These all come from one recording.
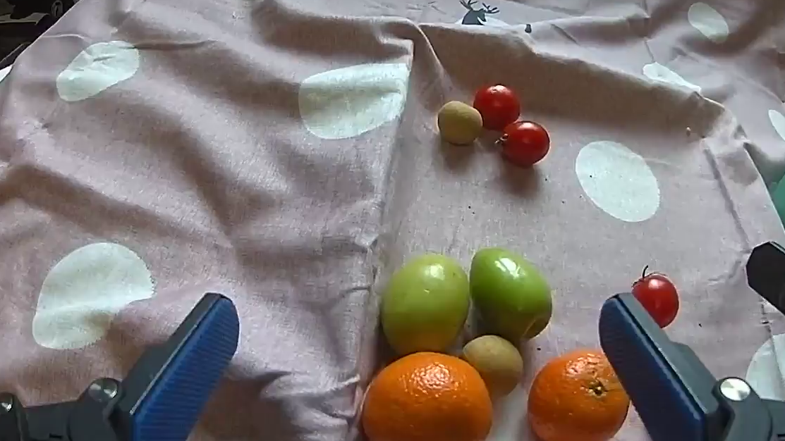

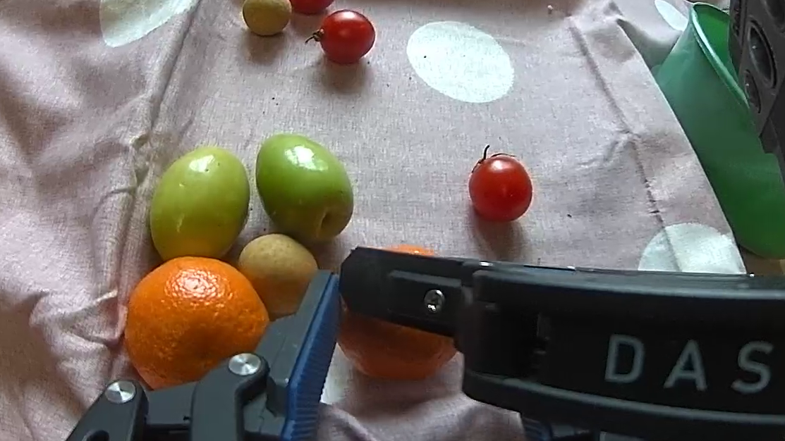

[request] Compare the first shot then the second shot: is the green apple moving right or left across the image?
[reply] Left.
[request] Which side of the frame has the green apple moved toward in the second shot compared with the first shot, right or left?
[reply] Left.
